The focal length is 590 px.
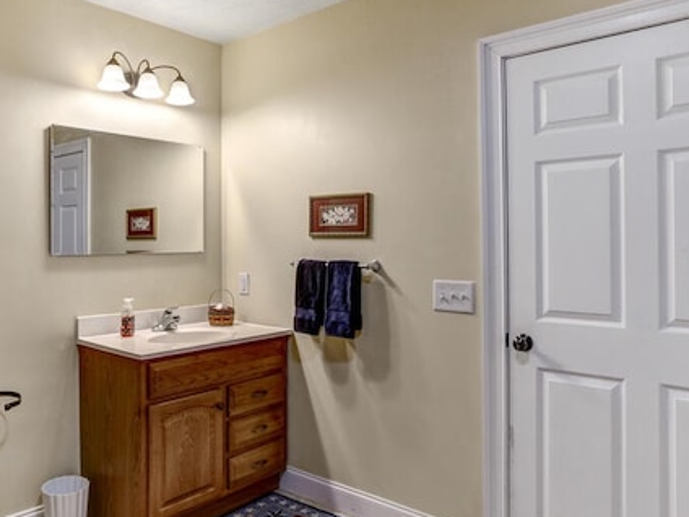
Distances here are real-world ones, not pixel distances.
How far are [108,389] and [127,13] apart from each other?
1794mm

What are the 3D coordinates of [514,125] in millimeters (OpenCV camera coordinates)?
(638, -505, 2312)

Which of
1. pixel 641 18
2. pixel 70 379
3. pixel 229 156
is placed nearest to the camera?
pixel 641 18

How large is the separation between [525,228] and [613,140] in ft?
1.37

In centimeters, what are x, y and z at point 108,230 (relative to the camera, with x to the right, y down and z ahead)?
(-114, -14, 274)

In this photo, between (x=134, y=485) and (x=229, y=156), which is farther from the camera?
(x=229, y=156)

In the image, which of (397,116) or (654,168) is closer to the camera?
(654,168)

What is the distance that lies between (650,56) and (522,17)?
479mm

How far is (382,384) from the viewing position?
8.80 ft

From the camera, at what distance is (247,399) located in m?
2.79

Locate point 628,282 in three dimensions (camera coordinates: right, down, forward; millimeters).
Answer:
(951, 79, 2105)

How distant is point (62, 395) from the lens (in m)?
2.56

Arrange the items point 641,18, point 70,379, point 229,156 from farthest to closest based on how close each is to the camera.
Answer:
point 229,156
point 70,379
point 641,18

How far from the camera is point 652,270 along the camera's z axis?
206 centimetres

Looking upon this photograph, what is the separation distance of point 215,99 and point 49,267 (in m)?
1.33

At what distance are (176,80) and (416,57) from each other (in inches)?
49.0

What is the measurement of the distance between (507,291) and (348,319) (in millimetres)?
709

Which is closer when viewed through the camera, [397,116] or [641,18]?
[641,18]

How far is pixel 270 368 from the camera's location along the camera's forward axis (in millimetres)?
2909

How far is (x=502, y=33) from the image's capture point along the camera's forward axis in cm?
231

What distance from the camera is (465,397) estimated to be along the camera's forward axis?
2.44 meters

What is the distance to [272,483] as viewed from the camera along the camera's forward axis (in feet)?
9.81

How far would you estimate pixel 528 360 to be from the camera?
7.57ft
